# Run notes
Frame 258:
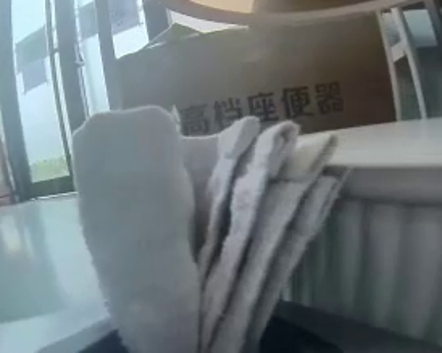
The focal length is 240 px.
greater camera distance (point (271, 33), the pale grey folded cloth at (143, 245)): point (271, 33)
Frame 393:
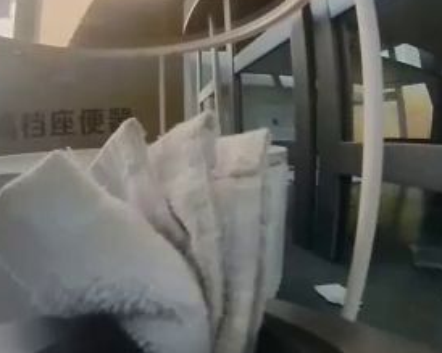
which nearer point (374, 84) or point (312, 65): point (374, 84)
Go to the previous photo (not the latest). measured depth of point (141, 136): 6.9 cm
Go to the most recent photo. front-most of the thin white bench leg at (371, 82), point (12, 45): the thin white bench leg at (371, 82)
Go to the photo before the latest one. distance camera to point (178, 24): 59.0 cm
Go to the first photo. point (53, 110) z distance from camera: 169.9 cm
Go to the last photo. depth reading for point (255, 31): 46.4 cm
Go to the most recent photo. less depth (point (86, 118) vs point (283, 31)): point (283, 31)
